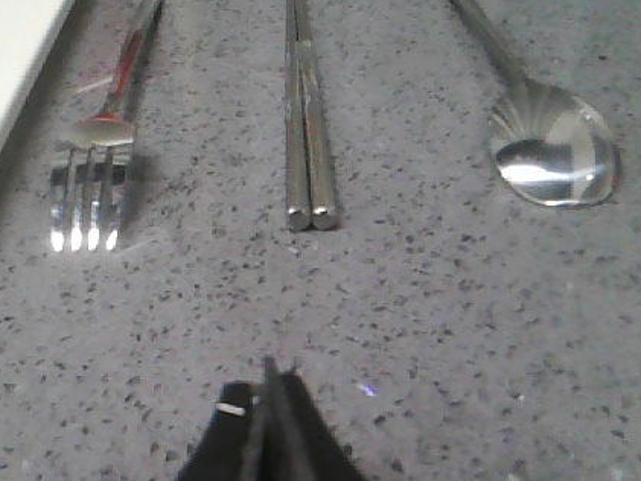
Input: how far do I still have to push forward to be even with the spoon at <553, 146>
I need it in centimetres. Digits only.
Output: 13
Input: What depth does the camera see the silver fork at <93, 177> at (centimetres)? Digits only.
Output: 23
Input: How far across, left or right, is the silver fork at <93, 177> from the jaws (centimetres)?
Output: 5 to the left
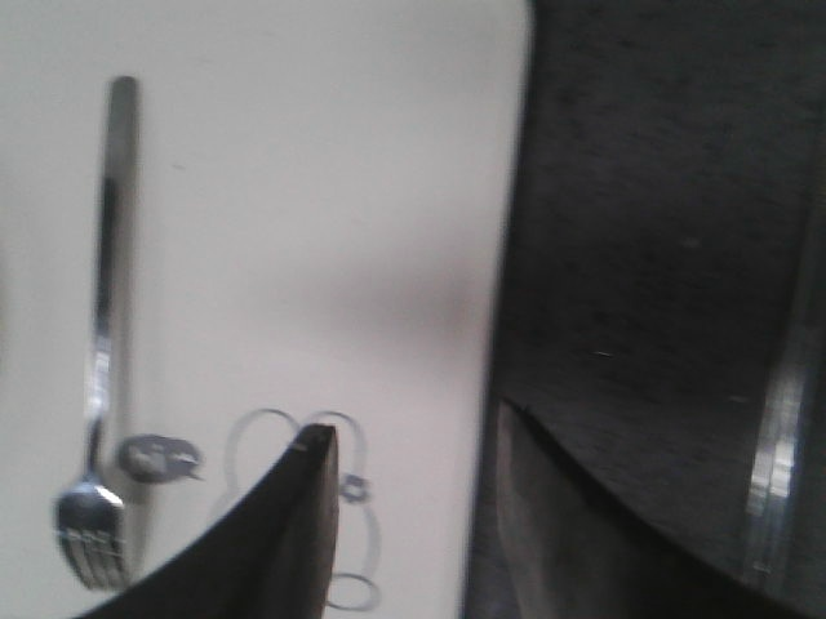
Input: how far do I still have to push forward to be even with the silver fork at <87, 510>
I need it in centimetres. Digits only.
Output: 8
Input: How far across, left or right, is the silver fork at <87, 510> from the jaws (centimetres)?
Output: 11 to the left
